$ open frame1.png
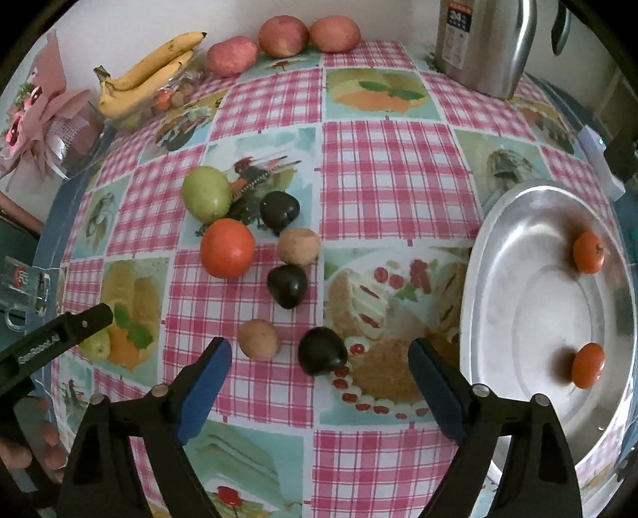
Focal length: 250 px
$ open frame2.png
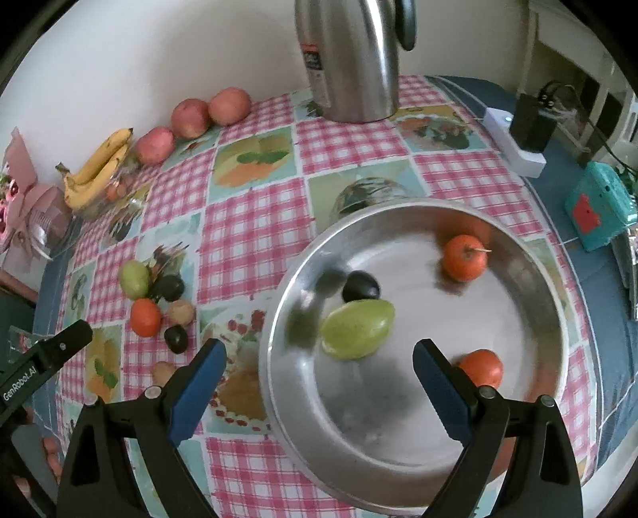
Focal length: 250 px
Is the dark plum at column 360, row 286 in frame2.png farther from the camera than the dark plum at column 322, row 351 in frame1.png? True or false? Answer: True
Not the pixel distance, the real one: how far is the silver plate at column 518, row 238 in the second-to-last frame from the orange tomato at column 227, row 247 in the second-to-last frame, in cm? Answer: Approx. 20.4 cm
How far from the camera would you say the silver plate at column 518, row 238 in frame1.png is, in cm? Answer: Approx. 13.6 cm
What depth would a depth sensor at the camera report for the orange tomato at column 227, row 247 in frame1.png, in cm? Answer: Approx. 13.8 cm
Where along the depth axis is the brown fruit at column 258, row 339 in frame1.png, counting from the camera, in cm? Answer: Approx. 12.9 cm
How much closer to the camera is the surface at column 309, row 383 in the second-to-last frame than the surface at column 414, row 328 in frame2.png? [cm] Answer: 3.2 cm
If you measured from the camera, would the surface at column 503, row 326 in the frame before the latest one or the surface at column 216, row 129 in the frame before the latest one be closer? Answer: The surface at column 503, row 326 in the frame before the latest one
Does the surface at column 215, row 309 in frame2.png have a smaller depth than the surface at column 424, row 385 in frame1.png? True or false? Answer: False
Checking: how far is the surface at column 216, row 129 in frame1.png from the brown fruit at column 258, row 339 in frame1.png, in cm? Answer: Approx. 22.7 cm
